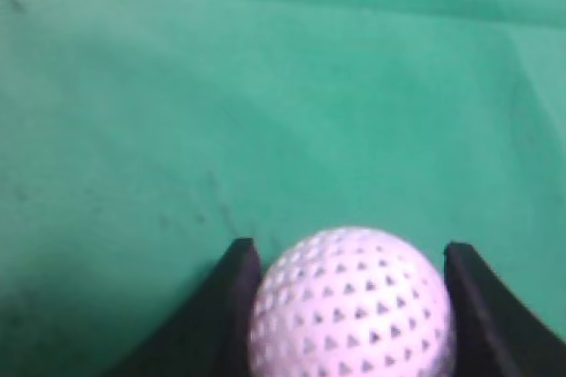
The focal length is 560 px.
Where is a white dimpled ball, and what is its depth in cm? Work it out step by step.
Location: (352, 333)
Edges: (251, 323), (453, 323)
Span in pixels = 453 − 251 = 202 px
Actual span ≈ 3.5 cm
Depth = focal length × actual span ÷ span in pixels = 560 × 3.5 ÷ 202 = 9.7 cm
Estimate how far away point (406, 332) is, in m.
0.093
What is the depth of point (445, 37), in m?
0.156
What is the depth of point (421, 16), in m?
0.154
